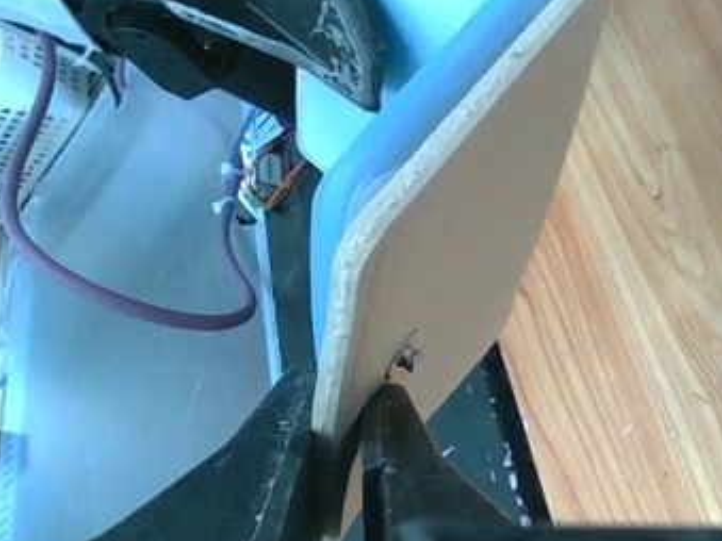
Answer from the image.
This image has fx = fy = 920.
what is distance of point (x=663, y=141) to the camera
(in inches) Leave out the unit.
12.2

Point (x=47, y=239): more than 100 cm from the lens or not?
no

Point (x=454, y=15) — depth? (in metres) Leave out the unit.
0.166

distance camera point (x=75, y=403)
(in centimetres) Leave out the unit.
66.6

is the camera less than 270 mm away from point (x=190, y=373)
no

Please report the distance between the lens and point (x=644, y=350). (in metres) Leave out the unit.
0.291

